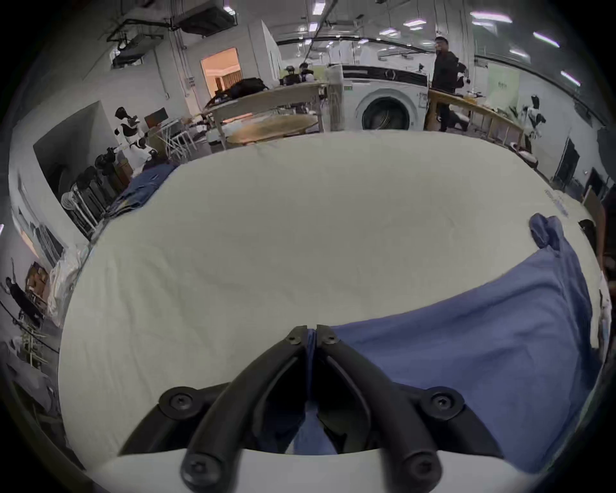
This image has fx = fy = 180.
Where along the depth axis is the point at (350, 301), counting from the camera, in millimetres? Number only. 175
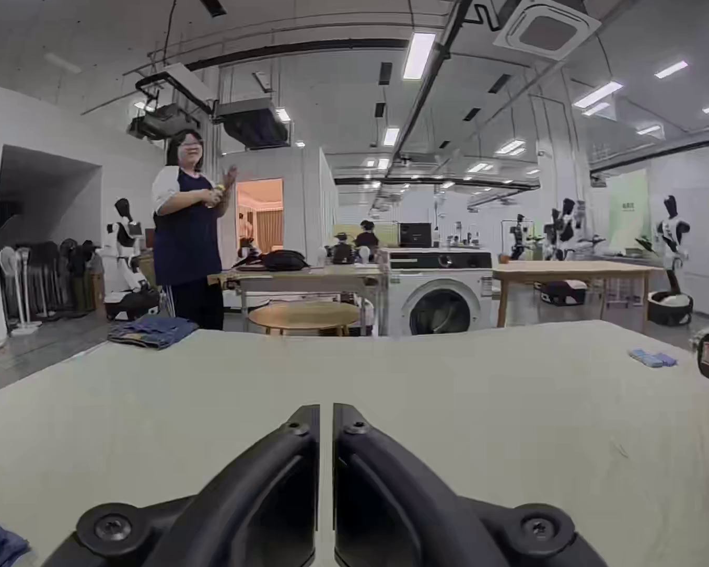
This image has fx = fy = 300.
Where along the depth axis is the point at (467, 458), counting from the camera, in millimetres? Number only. 277
